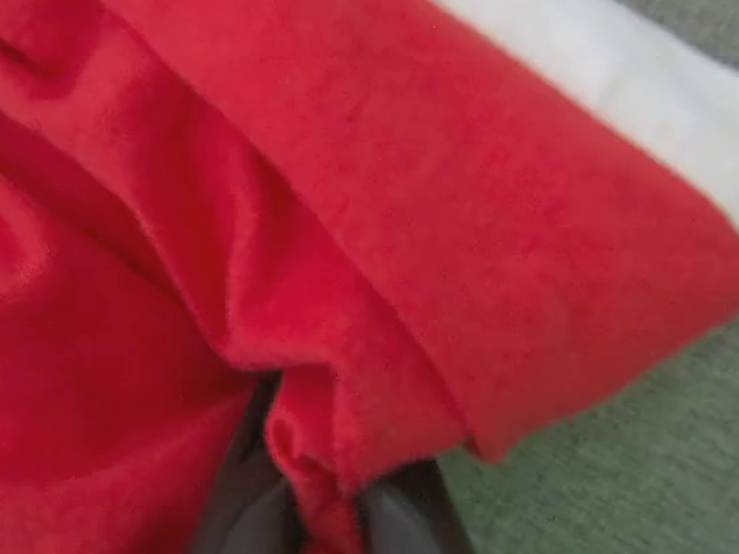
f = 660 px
Estimate depth: the spot at pixel column 608, row 460. No need to be exact.
Answer: roughly 111 mm
Need depth of the spot at pixel column 173, row 349 from the camera. No need to be exact.
Answer: roughly 97 mm
Tell me: the spot at pixel column 720, row 384 or the spot at pixel column 469, row 205, which is nearer the camera?
Answer: the spot at pixel column 469, row 205
